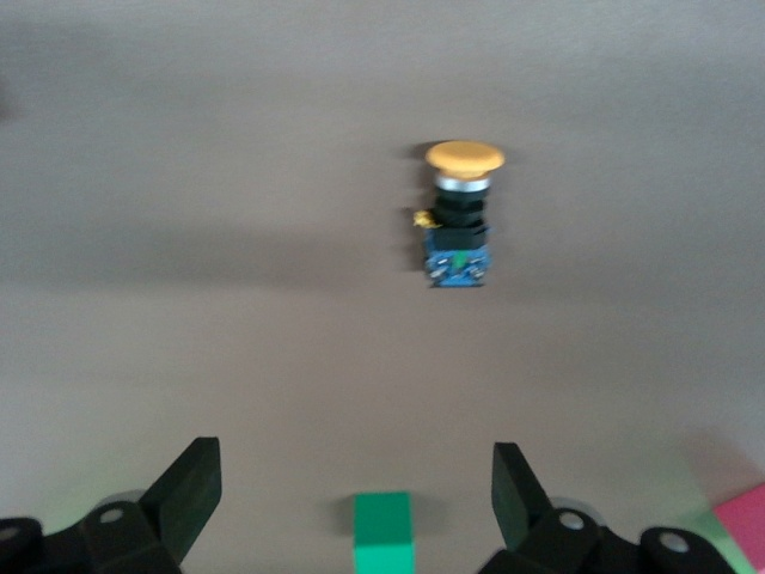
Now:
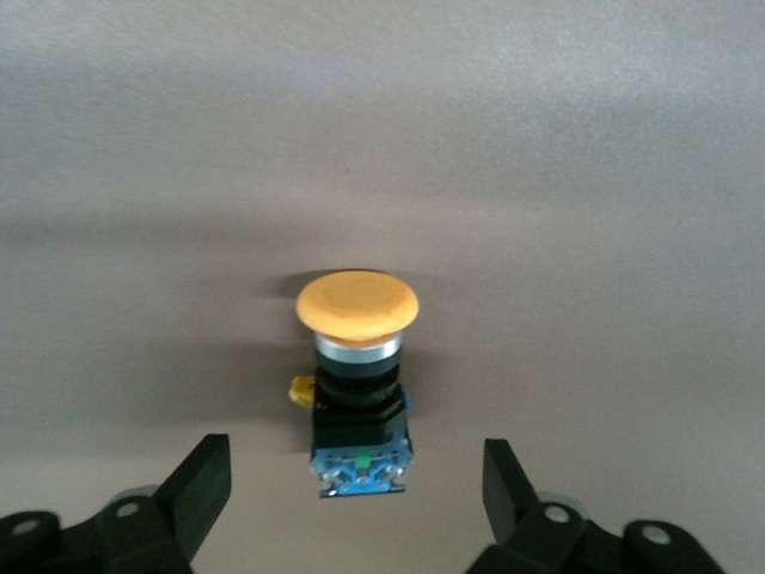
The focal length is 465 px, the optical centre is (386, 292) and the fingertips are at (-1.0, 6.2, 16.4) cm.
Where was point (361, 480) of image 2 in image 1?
[456, 276]
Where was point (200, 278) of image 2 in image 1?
[361, 142]
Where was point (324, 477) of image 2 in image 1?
[433, 275]
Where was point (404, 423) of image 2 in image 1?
[487, 241]
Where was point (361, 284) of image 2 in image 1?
[465, 146]
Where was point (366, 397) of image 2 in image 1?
[464, 217]
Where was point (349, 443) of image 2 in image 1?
[452, 247]
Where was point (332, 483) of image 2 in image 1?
[438, 279]
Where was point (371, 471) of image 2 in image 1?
[462, 270]
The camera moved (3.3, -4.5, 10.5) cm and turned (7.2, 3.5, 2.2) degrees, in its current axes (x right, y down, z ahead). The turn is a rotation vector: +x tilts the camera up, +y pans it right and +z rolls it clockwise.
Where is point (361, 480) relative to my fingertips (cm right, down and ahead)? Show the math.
In image 1: (456, 276)
Lens distortion: small
With the camera's turn undone = (456, 276) rotated by (-7.2, -3.5, -2.2) degrees = (428, 332)
Disparity in y = 332 - 480 = -148 px
Pixels from centre = 332 - 292 = 40 px
Depth = (focal length × move down - pixels from centre × move ahead) / disparity = (465 × (-4.5) - 40 × 10.5) / (-148) = (-2092.5 - 420) / (-148) = -2512.5 / (-148) = 17.0 cm
Right of the camera = (x - centre x) × depth / focal length = (361 - 386) × 17.0 / 465 = -0.9 cm
Down from the camera = (y - centre y) × depth / focal length = (480 - 292) × 17.0 / 465 = 6.9 cm
From the fingertips = (right, down, depth) - fingertips = (-0.9, 6.9, 17.0) - (-1.0, 6.2, 16.4) = (0.1, 0.7, 0.6) cm
Between the fingers? maybe
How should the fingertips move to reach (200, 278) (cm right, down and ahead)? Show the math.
In image 1: (361, 142)
Lens distortion: small
With the camera's turn undone = (361, 142) rotated by (-7.2, -3.5, -2.2) degrees = (329, 205)
Disparity in x = 329 - 200 = 129 px
Pixels from centre = 329 - 386 = -57 px
Depth = (focal length × move right - pixels from centre × move ahead) / disparity = (465 × 3.3 - (-57) × 10.5) / 129 = (1534.5 - (-598.5)) / 129 = 2133 / 129 = 16.5 cm
Right of the camera = (x - centre x) × depth / focal length = (200 - 386) × 16.5 / 465 = -6.6 cm
Down from the camera = (y - centre y) × depth / focal length = (278 - 292) × 16.5 / 465 = -0.5 cm
From the fingertips = (right, down, depth) - fingertips = (-6.6, -0.5, 16.5) - (-1.0, 6.2, 16.4) = (-5.6, -6.7, 0.1) cm
Between the fingers? no
